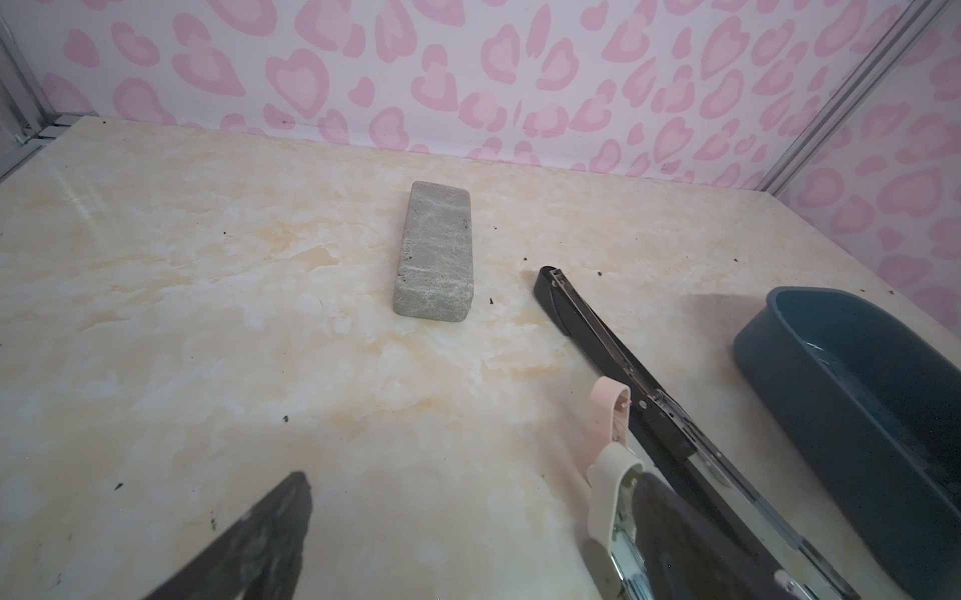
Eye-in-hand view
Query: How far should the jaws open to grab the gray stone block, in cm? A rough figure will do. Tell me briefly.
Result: Around 6 cm, I'd say.
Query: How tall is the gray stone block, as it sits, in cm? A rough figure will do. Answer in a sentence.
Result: It's 4 cm tall.
